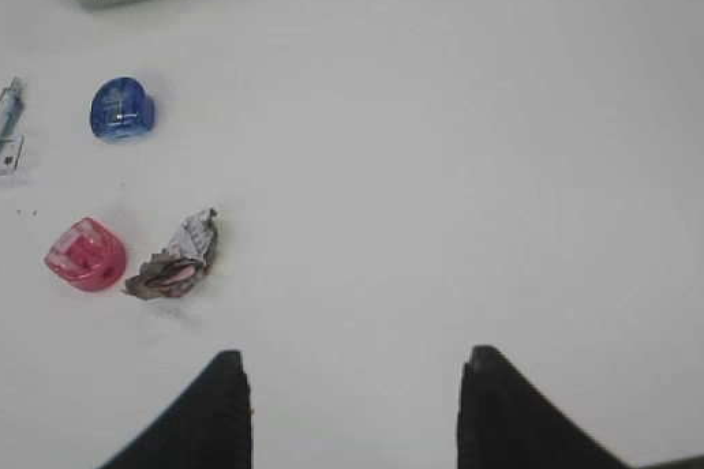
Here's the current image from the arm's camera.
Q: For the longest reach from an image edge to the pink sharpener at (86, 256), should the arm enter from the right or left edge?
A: right
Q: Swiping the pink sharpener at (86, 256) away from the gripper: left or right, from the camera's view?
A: left
